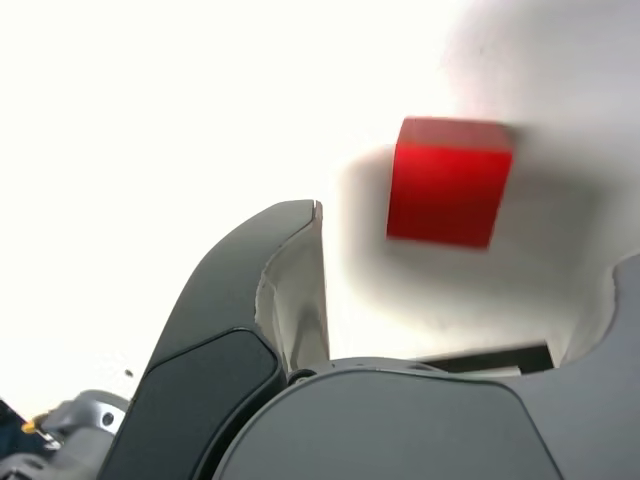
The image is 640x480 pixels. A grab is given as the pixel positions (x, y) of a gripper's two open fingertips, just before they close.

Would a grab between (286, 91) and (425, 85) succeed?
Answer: No

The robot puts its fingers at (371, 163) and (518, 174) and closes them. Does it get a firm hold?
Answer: Yes

